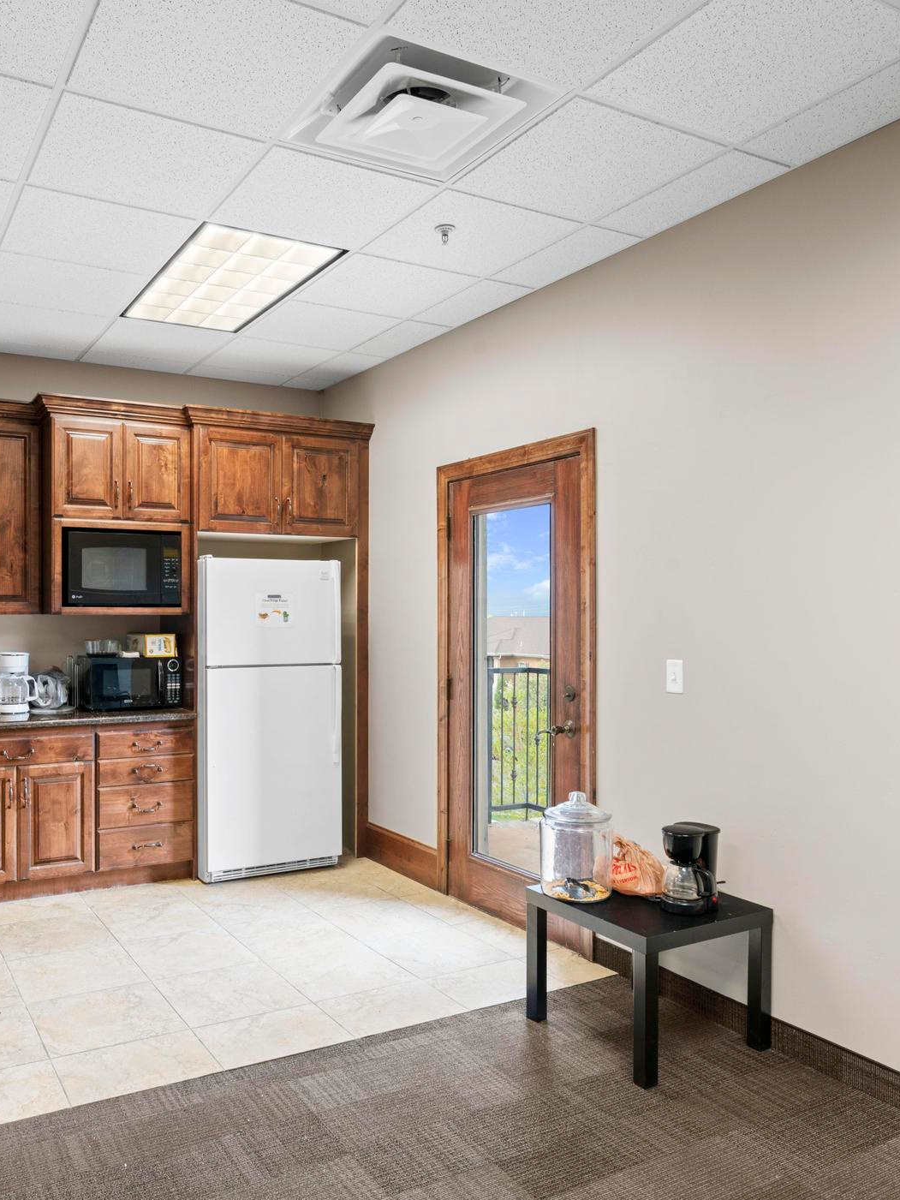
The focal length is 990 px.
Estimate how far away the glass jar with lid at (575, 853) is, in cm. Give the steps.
Edge pixels: (576, 790), (575, 902)
Physical size ≈ 37.6 cm
Apparent size = √((576 - 575)² + (902 - 790)²) = 112 px
Depth = focal length · physical size / apparent size = 990 · 37.6 / 112 = 332.4 cm
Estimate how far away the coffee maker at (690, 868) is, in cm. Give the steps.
Edge pixels: (692, 822), (691, 915)
Physical size ≈ 28.7 cm
Apparent size = √((692 - 691)² + (915 - 822)²) = 93 px
Depth = focal length · physical size / apparent size = 990 · 28.7 / 93 = 305.5 cm
